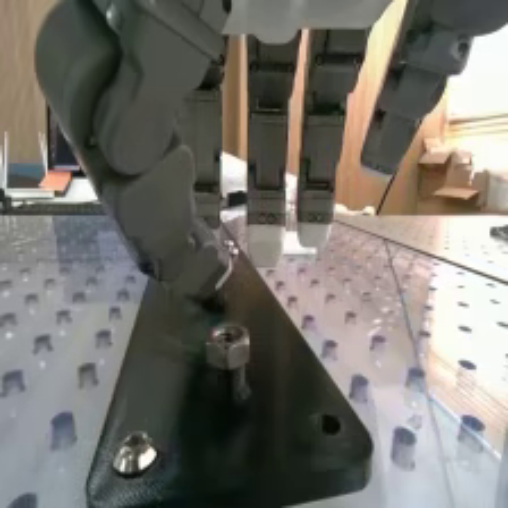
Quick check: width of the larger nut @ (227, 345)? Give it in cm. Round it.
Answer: Roughly 1 cm.
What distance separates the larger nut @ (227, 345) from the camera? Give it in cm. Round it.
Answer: Roughly 9 cm.
